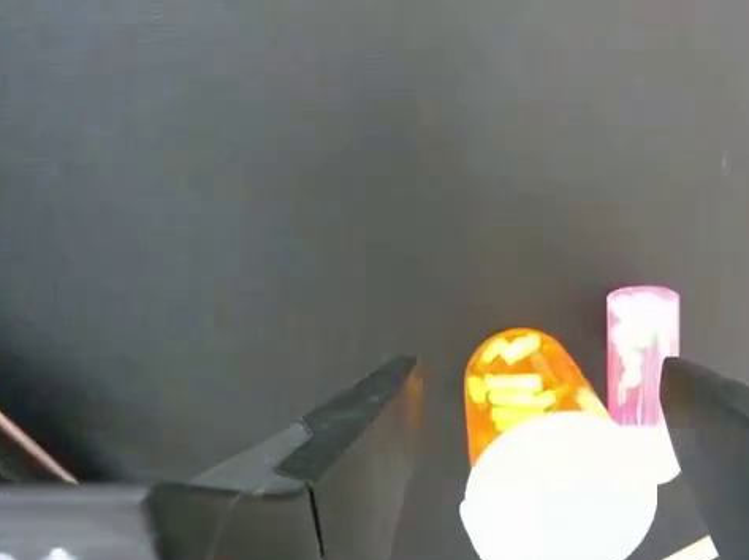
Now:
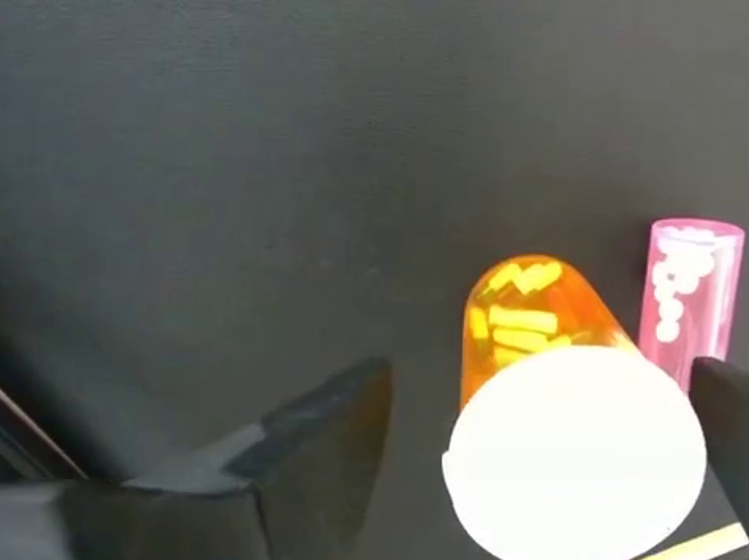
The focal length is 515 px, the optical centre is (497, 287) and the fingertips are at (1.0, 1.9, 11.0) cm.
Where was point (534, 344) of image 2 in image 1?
[524, 401]
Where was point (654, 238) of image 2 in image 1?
[610, 307]
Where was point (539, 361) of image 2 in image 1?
[530, 428]
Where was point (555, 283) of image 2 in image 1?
[535, 351]
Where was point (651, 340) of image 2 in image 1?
[619, 387]
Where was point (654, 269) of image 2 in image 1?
[613, 331]
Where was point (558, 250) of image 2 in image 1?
[535, 321]
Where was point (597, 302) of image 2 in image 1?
[570, 363]
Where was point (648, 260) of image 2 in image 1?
[607, 324]
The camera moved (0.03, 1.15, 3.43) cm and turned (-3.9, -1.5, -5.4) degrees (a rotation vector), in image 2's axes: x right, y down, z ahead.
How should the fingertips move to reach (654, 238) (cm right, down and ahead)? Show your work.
Match in image 1: (610, 307)
Lens distortion: small
With the camera's turn undone = (610, 307) rotated by (3.9, 1.5, 5.4) degrees = (623, 283)
Shift in y = 283 - 238 = 45 px
Pixels from centre = 283 - 287 = -4 px
Depth = (focal length · move down - pixels from centre · move ahead) / shift = (515 · 1.15 - (-4) · 3.43) / 45 = (592.25 - (-13.72)) / 45 = 605.97 / 45 = 13.5 cm
Right of the camera = (x - centre x) · depth / focal length = (654 - 497) · 13.5 / 515 = 4.1 cm
Down from the camera = (y - centre y) · depth / focal length = (238 - 287) · 13.5 / 515 = -1.3 cm
From the fingertips = (right, down, depth) - fingertips = (4.1, -1.3, 13.5) - (1.0, 1.9, 11.0) = (3.1, -3.2, 2.5) cm
Would closing now pinch that exact spot? no
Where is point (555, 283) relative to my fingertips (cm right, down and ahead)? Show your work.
Match in image 1: (535, 351)
Lens distortion: small
With the camera's turn undone = (535, 351) rotated by (3.9, 1.5, 5.4) degrees = (544, 320)
Shift in y = 320 - 283 = 37 px
Pixels from centre = 320 - 287 = 33 px
Depth = (focal length · move down - pixels from centre · move ahead) / shift = (515 · 1.15 - 33 · 3.43) / 37 = (592.25 - 113.19) / 37 = 479.06 / 37 = 12.9 cm
Right of the camera = (x - centre x) · depth / focal length = (555 - 497) · 12.9 / 515 = 1.5 cm
Down from the camera = (y - centre y) · depth / focal length = (283 - 287) · 12.9 / 515 = -0.1 cm
From the fingertips = (right, down, depth) - fingertips = (1.5, -0.1, 12.9) - (1.0, 1.9, 11.0) = (0.5, -2.0, 1.9) cm
Would closing now pinch that exact spot? no
